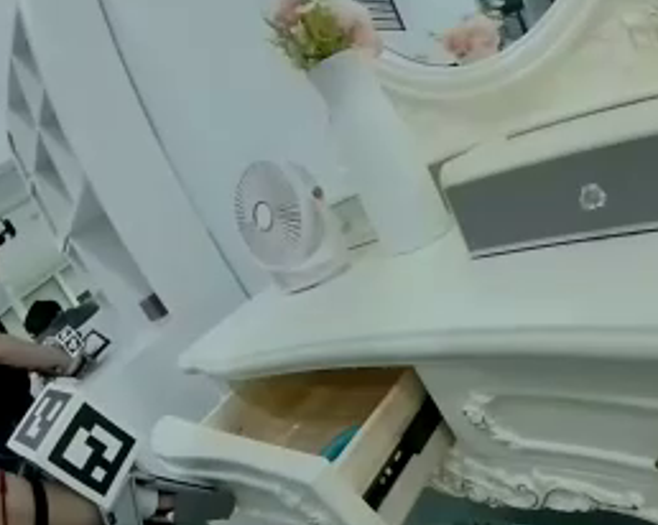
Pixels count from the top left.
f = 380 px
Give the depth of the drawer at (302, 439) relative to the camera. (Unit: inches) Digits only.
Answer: 19.0
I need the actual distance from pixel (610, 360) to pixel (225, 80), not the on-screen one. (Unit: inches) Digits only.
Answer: 39.6
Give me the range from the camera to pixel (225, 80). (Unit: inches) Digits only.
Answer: 37.1
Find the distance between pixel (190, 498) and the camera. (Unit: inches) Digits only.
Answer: 12.7
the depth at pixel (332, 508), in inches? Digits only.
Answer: 9.7
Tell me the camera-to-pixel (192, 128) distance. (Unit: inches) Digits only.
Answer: 44.6
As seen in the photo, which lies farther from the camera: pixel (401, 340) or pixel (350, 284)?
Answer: pixel (350, 284)
